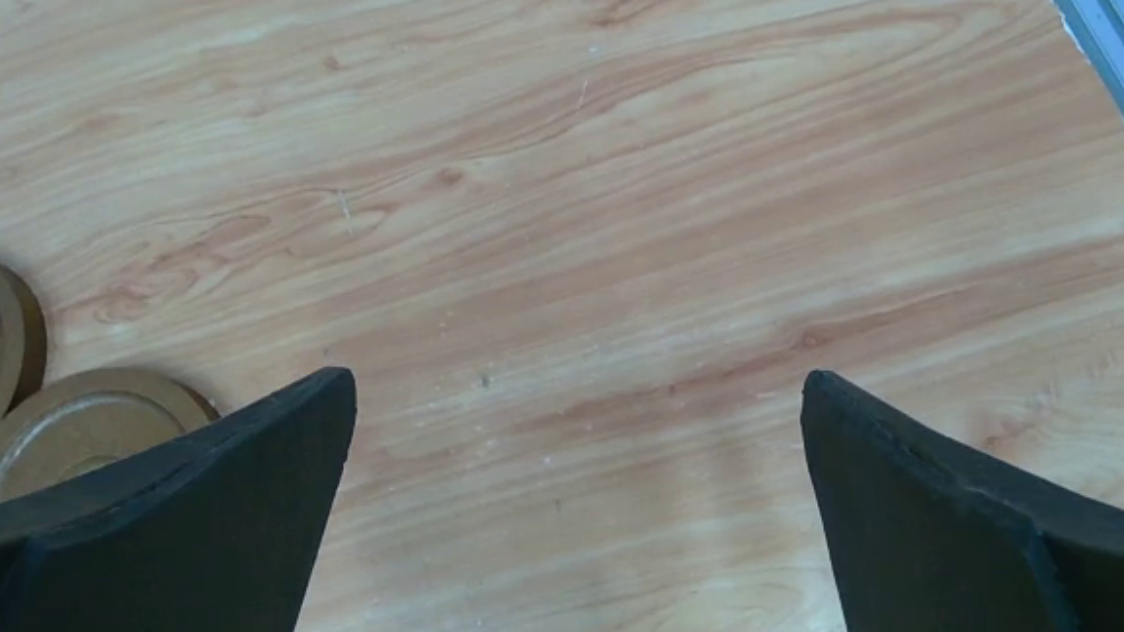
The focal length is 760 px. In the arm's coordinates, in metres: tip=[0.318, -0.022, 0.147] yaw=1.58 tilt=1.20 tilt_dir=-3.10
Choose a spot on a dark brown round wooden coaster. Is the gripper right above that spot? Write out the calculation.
Dark brown round wooden coaster: pixel (24, 330)
Where the gripper would land: (627, 465)
Offset right in the picture ~ -0.245 m
Offset up in the picture ~ 0.056 m
Picture right, in the arm's axes = (cos(yaw), sin(yaw)) = (cos(1.58), sin(1.58)) = (-0.009, 1.000)
Picture up, in the arm's axes = (-sin(yaw), cos(yaw)) = (-1.000, -0.009)
Move = offset right * picture right + offset up * picture up = -0.245 * (-0.009, 1.000) + 0.056 * (-1.000, -0.009) = (-0.054, -0.246) m
Goal = tip + move = (0.318, -0.022) + (-0.054, -0.246) = (0.264, -0.268) m
Length of the move = sqrt((-0.054)**2 + (-0.246)**2) = 0.252 m
Lined up (within 0.02 m)? 0.252 >= 0.02, so no
